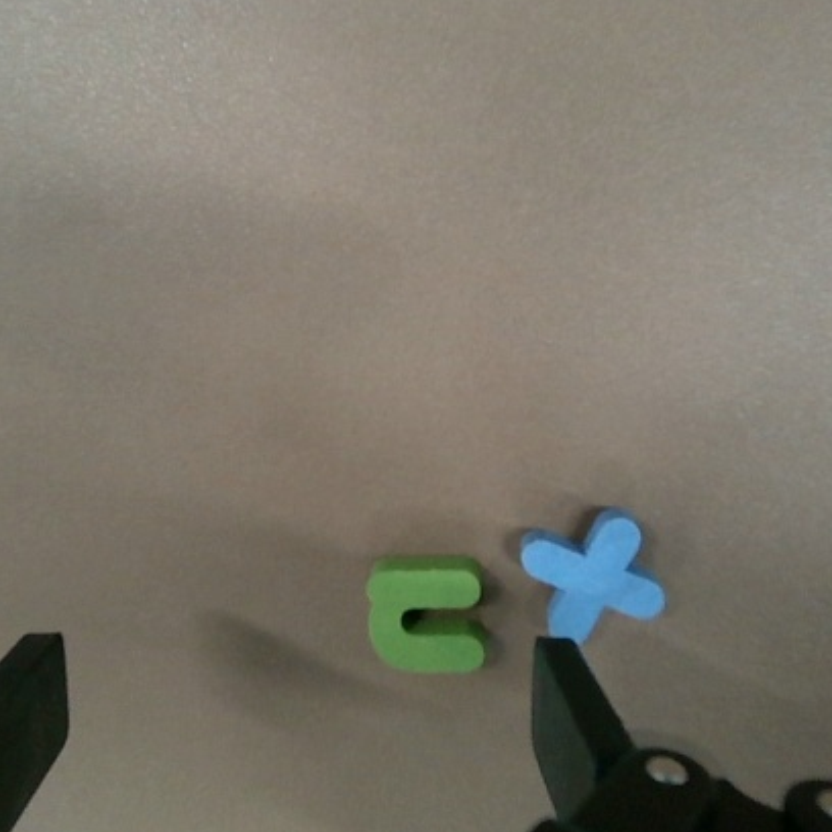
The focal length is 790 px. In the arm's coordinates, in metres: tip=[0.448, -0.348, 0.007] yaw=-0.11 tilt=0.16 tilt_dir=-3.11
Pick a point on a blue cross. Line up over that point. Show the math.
Blue cross: pixel (592, 576)
Where the gripper would land: (315, 646)
Error right in the picture ≈ 0.060 m
Error up in the picture ≈ 0.022 m
Picture right, in the arm's axes = (cos(yaw), sin(yaw)) = (cos(-0.11), sin(-0.11)) = (0.994, -0.110)
Picture up, in the arm's axes = (-sin(yaw), cos(yaw)) = (0.110, 0.994)
Move = error right × picture right + error up × picture up = 0.060 × (0.994, -0.110) + 0.022 × (0.110, 0.994) = (0.062, 0.015) m
Target = tip + move = (0.448, -0.348) + (0.062, 0.015) = (0.510, -0.333) m
Length of the move = √(0.062² + 0.015²) = 0.064 m
Lined up before moving (within 0.02 m)? 0.064 ≥ 0.02, so no
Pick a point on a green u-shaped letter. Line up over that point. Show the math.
Green u-shaped letter: pixel (394, 637)
Where the gripper would land: (315, 646)
Error right in the picture ≈ 0.019 m
Error up in the picture ≈ 0.006 m
Picture right, in the arm's axes = (cos(yaw), sin(yaw)) = (cos(-0.11), sin(-0.11)) = (0.994, -0.110)
Picture up, in the arm's axes = (-sin(yaw), cos(yaw)) = (0.110, 0.994)
Move = error right × picture right + error up × picture up = 0.019 × (0.994, -0.110) + 0.006 × (0.110, 0.994) = (0.020, 0.004) m
Target = tip + move = (0.448, -0.348) + (0.020, 0.004) = (0.468, -0.344) m
Length of the move = √(0.020² + 0.004²) = 0.02040 m
Lined up before moving (within 0.02 m)? 0.02040 ≥ 0.02, so no
